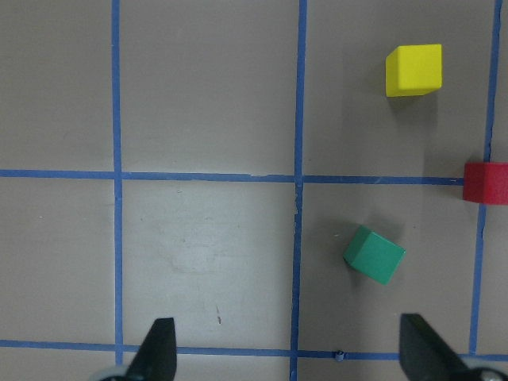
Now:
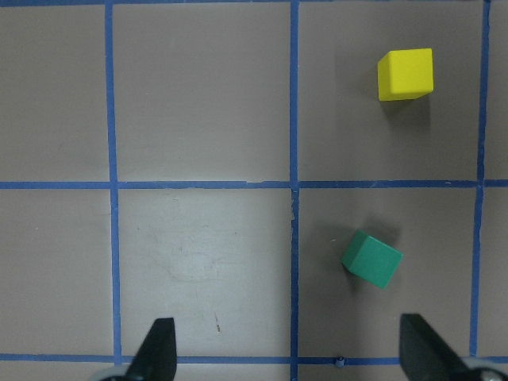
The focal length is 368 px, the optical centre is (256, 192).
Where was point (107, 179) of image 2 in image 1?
[111, 169]
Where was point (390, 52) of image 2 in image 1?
[399, 47]
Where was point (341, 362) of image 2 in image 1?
[341, 356]
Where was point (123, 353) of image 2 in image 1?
[124, 342]
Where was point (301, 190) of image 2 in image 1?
[305, 184]
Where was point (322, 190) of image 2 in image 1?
[326, 185]
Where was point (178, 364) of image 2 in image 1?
[179, 356]
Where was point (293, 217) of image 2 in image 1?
[296, 212]
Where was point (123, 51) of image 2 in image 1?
[129, 41]
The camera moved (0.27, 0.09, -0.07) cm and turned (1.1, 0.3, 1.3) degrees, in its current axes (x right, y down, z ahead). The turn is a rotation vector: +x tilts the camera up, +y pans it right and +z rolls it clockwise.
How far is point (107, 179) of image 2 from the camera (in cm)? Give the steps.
Same point in image 1: (111, 169)
Lens distortion: small
With the camera's turn undone = (111, 169) rotated by (-1.1, -0.3, -1.3) degrees = (109, 179)
Shift in x = 109 - 107 = 2 px, too small to triangulate
Depth ≈ 48.7 cm
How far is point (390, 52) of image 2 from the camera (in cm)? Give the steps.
Same point in image 1: (399, 47)
Lens distortion: small
With the camera's turn undone = (399, 47) rotated by (-1.1, -0.3, -1.3) degrees = (393, 52)
Shift in x = 393 - 390 = 3 px, too small to triangulate
Depth ≈ 42.3 cm
